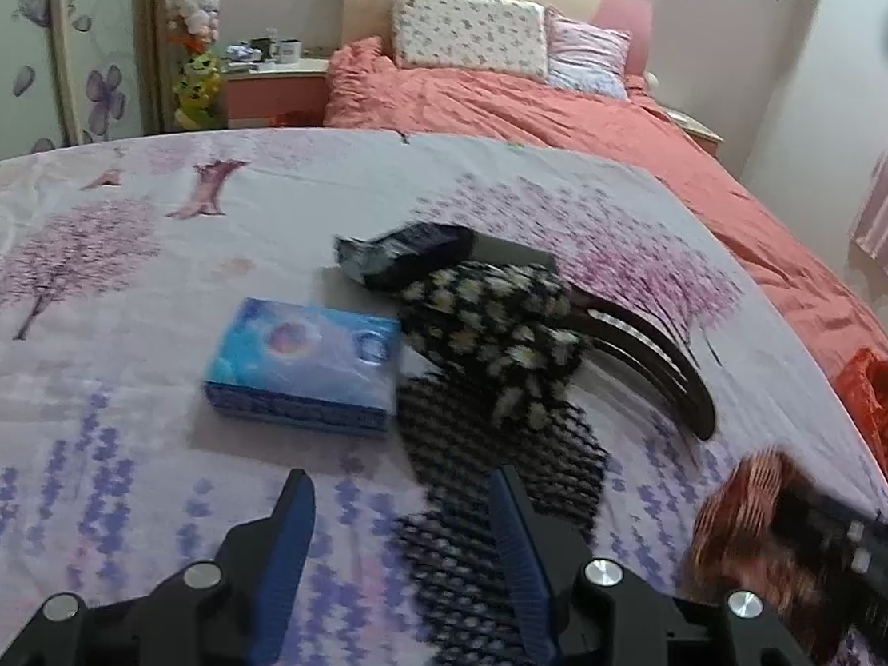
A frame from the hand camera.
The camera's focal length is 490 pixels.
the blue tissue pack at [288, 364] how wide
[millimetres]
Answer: Approximately 71mm
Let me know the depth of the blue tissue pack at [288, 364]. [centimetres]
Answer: Approximately 18cm
